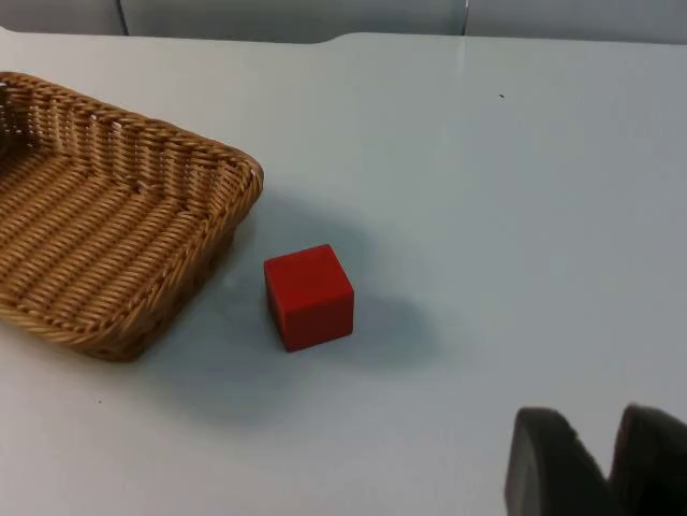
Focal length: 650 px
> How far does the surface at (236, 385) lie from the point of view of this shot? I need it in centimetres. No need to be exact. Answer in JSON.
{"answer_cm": 44}
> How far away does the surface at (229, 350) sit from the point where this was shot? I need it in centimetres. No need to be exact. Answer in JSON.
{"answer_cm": 46}
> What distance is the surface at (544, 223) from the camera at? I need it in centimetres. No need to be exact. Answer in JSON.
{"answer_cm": 55}
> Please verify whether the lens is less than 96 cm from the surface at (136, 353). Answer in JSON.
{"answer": true}
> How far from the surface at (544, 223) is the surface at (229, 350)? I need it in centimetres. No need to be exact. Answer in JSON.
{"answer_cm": 28}
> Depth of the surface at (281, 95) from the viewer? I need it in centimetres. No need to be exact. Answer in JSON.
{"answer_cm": 68}
